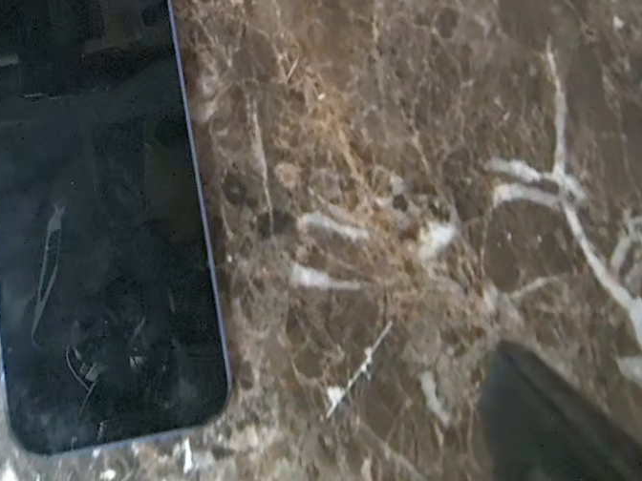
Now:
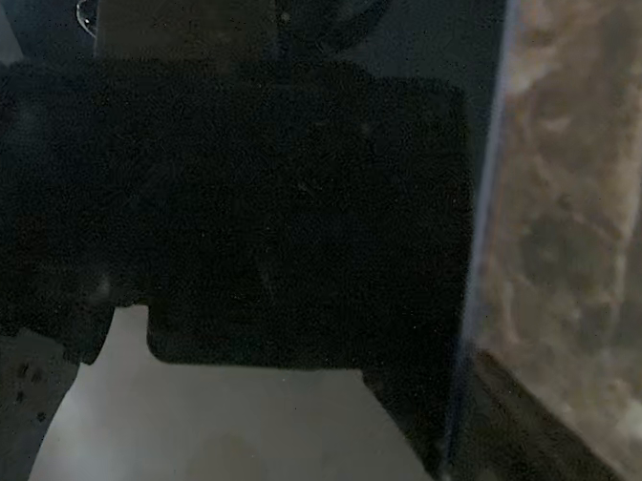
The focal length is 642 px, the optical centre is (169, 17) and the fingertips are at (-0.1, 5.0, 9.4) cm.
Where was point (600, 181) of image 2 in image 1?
[247, 154]
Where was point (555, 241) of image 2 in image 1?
[236, 184]
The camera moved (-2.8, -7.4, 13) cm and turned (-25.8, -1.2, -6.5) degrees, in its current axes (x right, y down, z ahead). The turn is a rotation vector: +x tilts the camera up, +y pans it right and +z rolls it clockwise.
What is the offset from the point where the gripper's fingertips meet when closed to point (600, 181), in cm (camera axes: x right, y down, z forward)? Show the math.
In image 1: (247, 154)
Lens distortion: small
Corrected for the turn = (247, 154) rotated by (25.8, 1.2, 6.5) degrees = (262, -131)
Shift in x = 262 - 600 = -338 px
Pixels from centre = 262 - 169 = 93 px
Depth = (focal length · move right - pixels from centre · move ahead) / shift = (642 · (-2.8) - 93 · 13) / (-338) = (-1797.6 - 1209) / (-338) = -3006.6 / (-338) = 8.9 cm
Right of the camera ≈ 6.0 cm
Down from the camera ≈ 2.1 cm
Offset = (right, down, depth) - fingertips = (6.0, 2.1, 8.9) - (-0.1, 5.0, 9.4) = (6.1, -2.9, -0.5) cm
Would the fingertips close on that exact spot? no
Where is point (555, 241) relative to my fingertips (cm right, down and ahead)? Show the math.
In image 1: (236, 184)
Lens distortion: small
Corrected for the turn = (236, 184) rotated by (25.8, 1.2, 6.5) degrees = (246, -102)
Shift in y = -102 - 241 = -343 px
Pixels from centre = -102 - 17 = -119 px
Depth = (focal length · move down - pixels from centre · move ahead) / shift = (642 · (-7.4) - (-119) · 13) / (-343) = (-4750.8 - (-1547)) / (-343) = -3203.8 / (-343) = 9.3 cm
Right of the camera ≈ 5.6 cm
Down from the camera ≈ 3.1 cm
Offset = (right, down, depth) - fingertips = (5.6, 3.1, 9.3) - (-0.1, 5.0, 9.4) = (5.7, -1.9, -0.1) cm
Would the fingertips close on that exact spot? no
